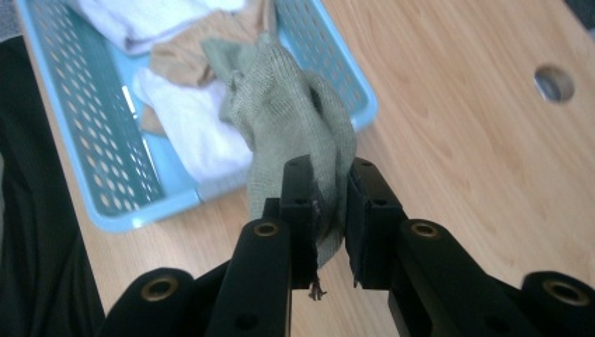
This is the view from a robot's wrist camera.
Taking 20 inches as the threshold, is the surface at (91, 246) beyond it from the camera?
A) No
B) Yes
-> A
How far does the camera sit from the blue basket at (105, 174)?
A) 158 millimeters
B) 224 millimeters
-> B
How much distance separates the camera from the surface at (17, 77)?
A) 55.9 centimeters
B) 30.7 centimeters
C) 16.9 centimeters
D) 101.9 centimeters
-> B
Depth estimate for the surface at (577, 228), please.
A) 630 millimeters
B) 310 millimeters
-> B
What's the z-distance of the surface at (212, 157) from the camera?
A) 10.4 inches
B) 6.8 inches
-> A
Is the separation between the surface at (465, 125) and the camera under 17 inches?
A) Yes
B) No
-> A
